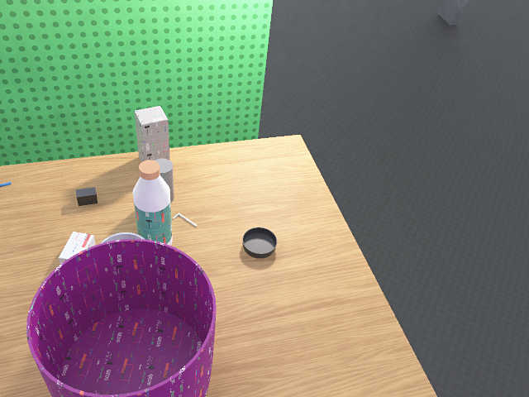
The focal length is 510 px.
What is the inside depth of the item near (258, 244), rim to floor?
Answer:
13 mm
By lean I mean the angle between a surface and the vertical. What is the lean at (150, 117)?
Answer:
90°
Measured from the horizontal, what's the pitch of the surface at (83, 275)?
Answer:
90°
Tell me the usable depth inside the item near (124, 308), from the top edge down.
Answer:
154 mm
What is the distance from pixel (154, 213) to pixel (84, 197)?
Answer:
188 mm
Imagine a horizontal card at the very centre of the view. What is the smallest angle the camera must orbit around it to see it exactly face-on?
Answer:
45°
